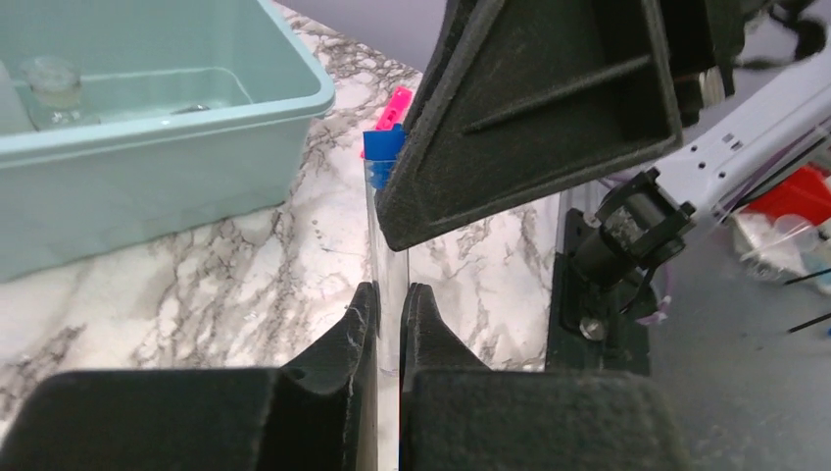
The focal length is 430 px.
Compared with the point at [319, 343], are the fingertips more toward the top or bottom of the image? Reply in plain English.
The fingertips are closer to the top edge than the point at [319, 343].

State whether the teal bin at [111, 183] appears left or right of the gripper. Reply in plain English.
Relative to the end effector, the teal bin falls on the left.

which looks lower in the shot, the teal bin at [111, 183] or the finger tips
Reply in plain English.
In the shot, the finger tips appear lower than the teal bin at [111, 183].

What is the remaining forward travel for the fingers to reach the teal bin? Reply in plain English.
The forward offset of the teal bin from the gripper's fingertips along the approach axis is 13.2 centimeters.

